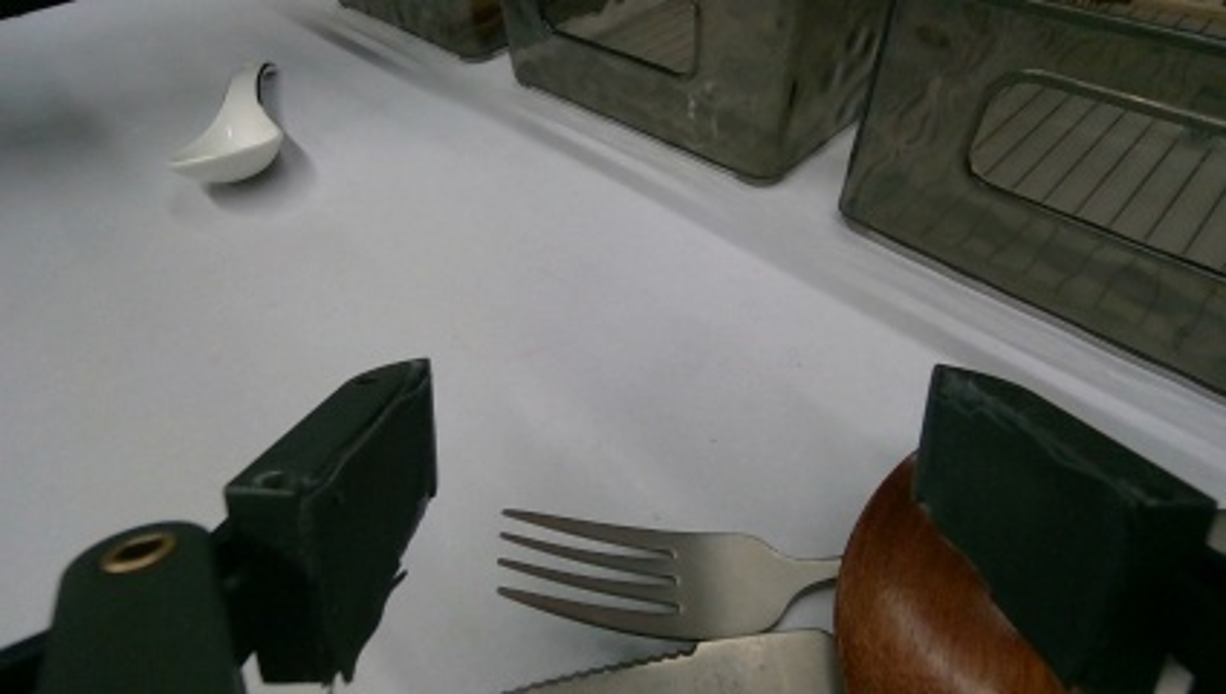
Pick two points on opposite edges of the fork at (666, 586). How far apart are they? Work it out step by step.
True size ~ 2.2 cm
Opposite edges: (661, 637), (672, 534)
Size in the image = sqrt((672 - 661)**2 + (637 - 534)**2) = 104 px
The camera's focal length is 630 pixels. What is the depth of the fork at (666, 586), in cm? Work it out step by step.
Depth = focal length * true size / size in the image = 630 * 2.2 / 104 = 13.3 cm
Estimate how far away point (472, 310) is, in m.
0.199
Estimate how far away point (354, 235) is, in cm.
23.0
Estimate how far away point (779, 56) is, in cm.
19.7
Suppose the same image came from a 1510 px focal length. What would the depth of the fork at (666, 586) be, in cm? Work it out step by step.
Depth = focal length * true size / size in the image = 1510 * 2.2 / 104 = 31.9 cm
